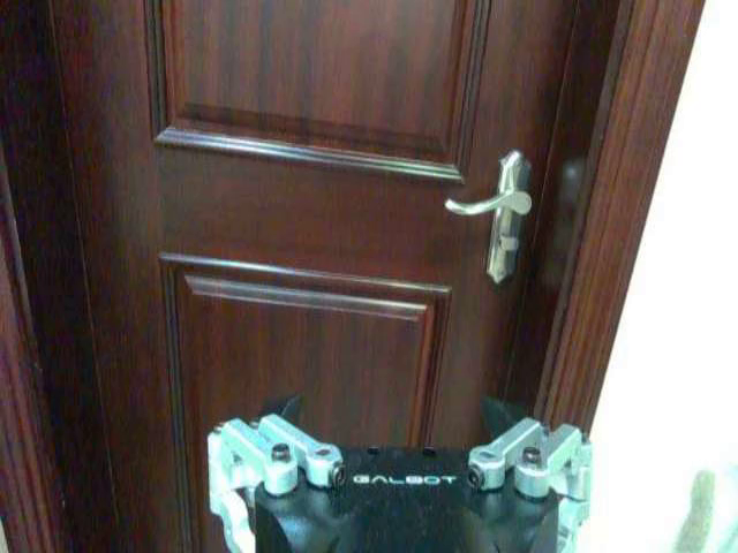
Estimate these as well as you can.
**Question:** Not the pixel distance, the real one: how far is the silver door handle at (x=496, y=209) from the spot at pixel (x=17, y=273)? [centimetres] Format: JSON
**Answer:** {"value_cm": 59.6}

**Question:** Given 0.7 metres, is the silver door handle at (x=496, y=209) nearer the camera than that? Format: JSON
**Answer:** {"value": true}

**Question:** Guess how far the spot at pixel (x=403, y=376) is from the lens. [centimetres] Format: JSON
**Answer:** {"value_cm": 59.1}

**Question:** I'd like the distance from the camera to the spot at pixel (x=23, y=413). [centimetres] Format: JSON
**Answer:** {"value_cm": 47.8}

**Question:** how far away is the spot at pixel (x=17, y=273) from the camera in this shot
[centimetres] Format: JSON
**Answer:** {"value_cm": 43.9}

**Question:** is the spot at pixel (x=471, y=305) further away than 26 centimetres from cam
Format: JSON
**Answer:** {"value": true}

